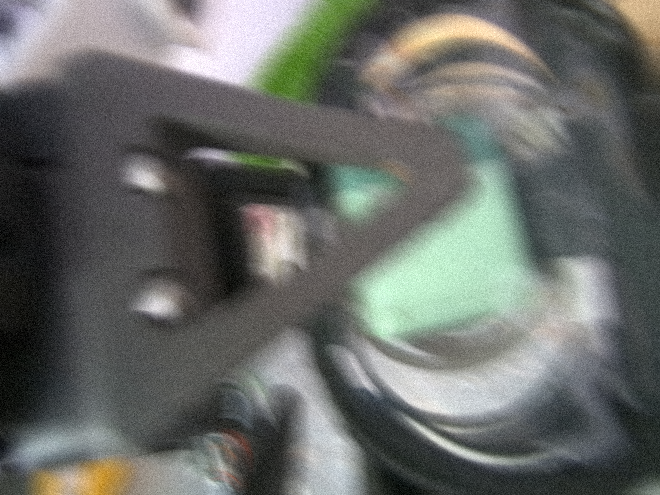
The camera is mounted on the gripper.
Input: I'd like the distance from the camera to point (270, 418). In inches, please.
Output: 3.1 inches
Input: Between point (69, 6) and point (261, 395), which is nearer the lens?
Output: point (69, 6)
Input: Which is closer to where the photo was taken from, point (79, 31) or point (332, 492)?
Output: point (79, 31)
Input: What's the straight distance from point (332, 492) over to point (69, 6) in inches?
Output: 15.1 inches
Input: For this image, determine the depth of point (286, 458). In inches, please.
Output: 3.0 inches
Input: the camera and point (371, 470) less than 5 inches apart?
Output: yes
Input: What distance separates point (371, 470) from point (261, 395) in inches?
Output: 15.5 inches
